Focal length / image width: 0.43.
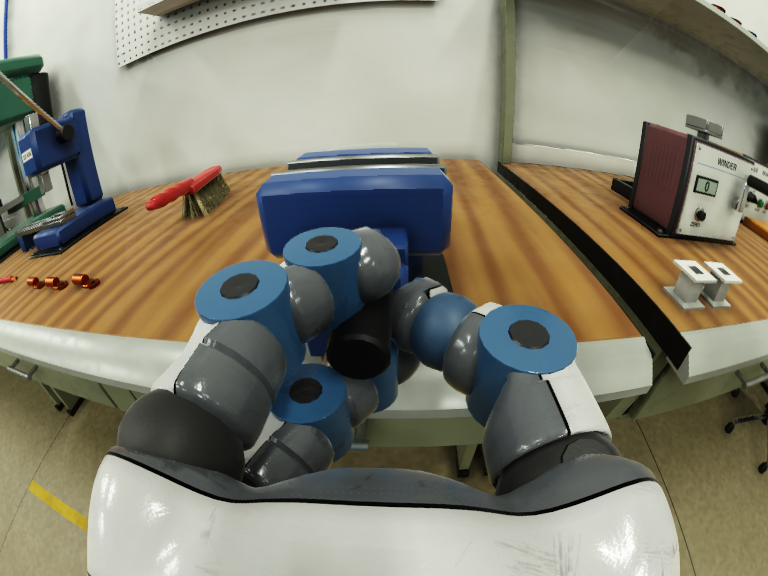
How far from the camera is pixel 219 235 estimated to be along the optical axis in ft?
1.36

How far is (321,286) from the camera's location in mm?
78

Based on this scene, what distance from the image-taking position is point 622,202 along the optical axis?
51.4 cm

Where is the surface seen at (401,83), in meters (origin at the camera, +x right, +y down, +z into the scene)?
(0.041, -0.483, 0.679)

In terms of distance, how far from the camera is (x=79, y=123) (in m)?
0.46

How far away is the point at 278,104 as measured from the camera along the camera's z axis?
70.9 cm

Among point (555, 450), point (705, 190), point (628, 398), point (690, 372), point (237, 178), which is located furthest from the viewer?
point (237, 178)

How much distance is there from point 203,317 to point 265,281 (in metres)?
0.02

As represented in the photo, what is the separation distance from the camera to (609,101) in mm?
643

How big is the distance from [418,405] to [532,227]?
300mm

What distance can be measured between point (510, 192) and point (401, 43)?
1.481ft

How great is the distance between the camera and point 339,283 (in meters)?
0.08

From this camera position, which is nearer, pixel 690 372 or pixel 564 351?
pixel 564 351

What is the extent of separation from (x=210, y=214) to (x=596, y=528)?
59.0 centimetres

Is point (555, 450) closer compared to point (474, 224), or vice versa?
point (555, 450)

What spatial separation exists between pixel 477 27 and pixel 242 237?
70.5 cm

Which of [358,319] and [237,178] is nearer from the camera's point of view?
[358,319]

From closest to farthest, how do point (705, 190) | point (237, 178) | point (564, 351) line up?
point (564, 351), point (705, 190), point (237, 178)

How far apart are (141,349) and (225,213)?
1.065 ft

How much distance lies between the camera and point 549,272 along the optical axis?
30.2 centimetres

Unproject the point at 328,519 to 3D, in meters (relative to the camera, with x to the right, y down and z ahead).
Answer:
(-0.006, 0.024, 0.028)

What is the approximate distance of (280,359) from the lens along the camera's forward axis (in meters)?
0.07

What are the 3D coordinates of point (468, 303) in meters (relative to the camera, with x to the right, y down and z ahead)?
(0.024, 0.004, 0.093)
